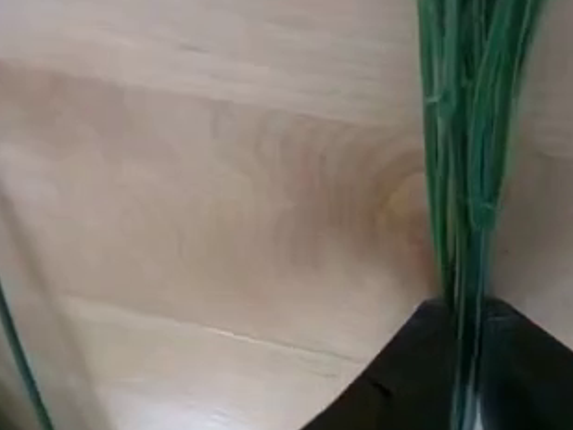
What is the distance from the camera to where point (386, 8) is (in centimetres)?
8.8

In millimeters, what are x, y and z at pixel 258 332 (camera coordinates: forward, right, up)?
(116, -5, -22)

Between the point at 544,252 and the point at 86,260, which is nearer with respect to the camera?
the point at 544,252

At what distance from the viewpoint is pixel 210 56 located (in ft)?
0.33

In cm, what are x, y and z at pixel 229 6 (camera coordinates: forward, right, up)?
(9.6, -0.9, 3.2)

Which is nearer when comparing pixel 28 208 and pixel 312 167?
pixel 312 167

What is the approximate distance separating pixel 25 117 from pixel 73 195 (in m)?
0.02

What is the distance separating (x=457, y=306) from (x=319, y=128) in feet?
0.12

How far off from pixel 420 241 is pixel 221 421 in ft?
0.19

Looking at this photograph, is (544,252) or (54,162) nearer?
(544,252)

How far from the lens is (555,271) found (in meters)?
0.09

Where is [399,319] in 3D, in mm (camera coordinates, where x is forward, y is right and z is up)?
(105, 20, -19)

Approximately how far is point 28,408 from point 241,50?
10.0 centimetres

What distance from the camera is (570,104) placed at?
0.271 feet

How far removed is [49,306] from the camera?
0.431 ft

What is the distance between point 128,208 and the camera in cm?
11.6

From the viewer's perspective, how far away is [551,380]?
67 mm

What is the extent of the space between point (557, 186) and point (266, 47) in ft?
0.17

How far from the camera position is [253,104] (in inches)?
3.95

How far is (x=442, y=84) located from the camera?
88 mm

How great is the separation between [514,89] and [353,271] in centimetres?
4.1
